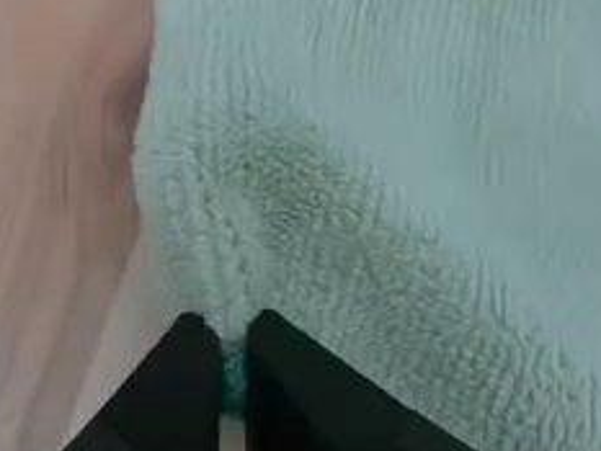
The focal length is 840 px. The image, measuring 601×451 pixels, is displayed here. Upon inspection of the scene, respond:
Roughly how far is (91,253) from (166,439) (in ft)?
0.22

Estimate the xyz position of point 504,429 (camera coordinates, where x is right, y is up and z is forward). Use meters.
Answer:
(0.029, -0.030, 0.132)

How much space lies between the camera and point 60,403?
121 millimetres

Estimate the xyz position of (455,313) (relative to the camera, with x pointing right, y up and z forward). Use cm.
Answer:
(2.3, -1.3, 13.5)

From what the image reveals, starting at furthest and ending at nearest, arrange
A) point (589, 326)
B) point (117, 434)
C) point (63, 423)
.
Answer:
point (589, 326) → point (63, 423) → point (117, 434)

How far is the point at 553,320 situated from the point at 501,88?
41 mm

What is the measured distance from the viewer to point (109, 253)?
0.428 feet

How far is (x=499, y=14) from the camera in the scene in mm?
159

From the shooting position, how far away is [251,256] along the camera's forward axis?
131 millimetres

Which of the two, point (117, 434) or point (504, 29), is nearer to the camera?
point (117, 434)

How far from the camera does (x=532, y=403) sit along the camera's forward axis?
0.13 m

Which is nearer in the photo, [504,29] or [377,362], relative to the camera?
[377,362]

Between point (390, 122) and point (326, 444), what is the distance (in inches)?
3.25

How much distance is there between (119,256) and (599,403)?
76mm

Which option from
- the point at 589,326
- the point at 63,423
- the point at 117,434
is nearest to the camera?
the point at 117,434

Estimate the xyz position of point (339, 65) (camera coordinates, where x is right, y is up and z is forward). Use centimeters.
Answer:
(0.6, 2.7, 14.6)

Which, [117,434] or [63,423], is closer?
[117,434]

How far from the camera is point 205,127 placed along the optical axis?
13.4 centimetres

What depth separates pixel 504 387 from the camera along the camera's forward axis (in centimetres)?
13.3

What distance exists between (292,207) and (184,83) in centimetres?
2.7

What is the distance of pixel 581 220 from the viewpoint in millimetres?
148

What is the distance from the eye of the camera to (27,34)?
0.461 feet
